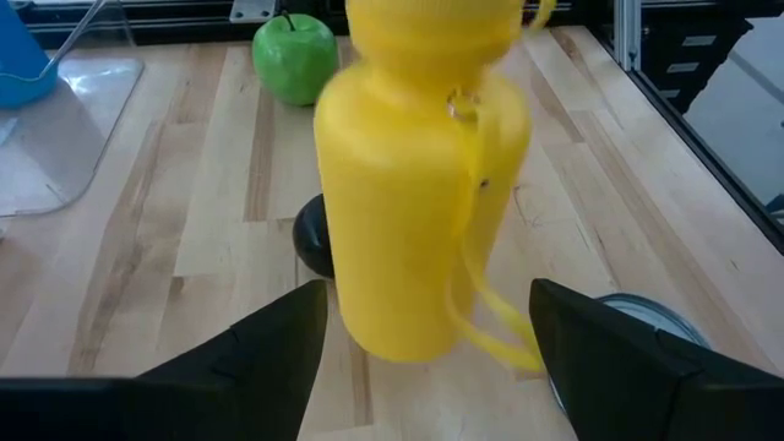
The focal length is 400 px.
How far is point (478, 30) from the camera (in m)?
0.09
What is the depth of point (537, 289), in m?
0.10
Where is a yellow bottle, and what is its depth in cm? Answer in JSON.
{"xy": [423, 123], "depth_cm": 11.0}
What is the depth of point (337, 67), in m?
0.38
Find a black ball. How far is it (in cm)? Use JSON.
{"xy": [311, 233], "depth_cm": 25.0}
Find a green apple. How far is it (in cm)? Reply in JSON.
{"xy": [295, 47], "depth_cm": 34.6}
